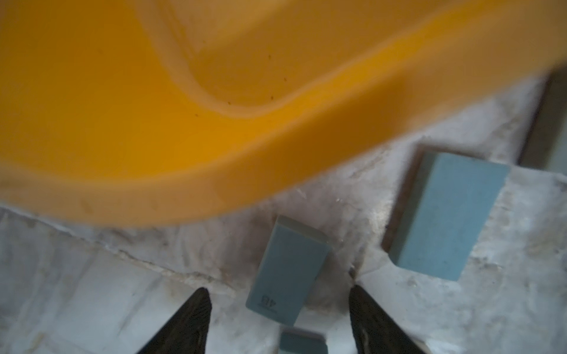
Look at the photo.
Suppose the blue-grey eraser located at x=457, y=185 gets carried past the blue eraser located at x=294, y=343 to its far side. Would it go right or left across the image?
a. right
b. left
b

Suppose a coordinate system puts the blue-grey eraser located at x=457, y=185 at a lower x than the blue eraser located at x=294, y=343. Toward which image side, left or right, does x increase?
a. left
b. right
a

Suppose the photo is turned upside down. Does the blue-grey eraser located at x=457, y=185 end up nearer the top than the blue eraser located at x=294, y=343?
a. yes
b. no
b

